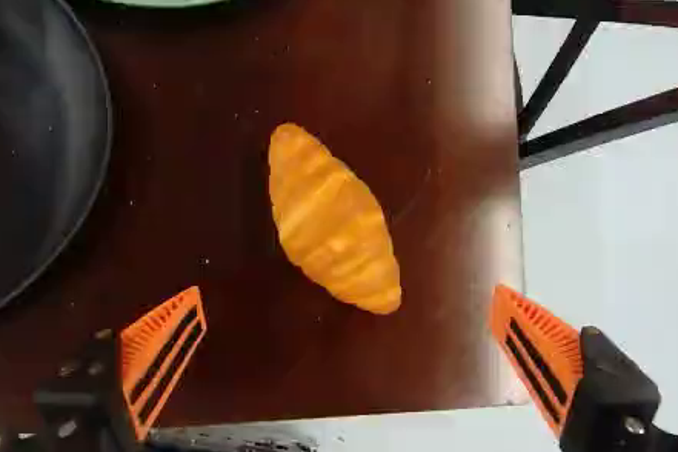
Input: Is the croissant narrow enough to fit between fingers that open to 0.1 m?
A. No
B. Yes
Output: B
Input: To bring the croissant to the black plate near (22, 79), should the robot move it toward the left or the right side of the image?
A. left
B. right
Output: A
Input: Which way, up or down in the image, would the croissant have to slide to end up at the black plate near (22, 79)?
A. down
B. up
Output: B
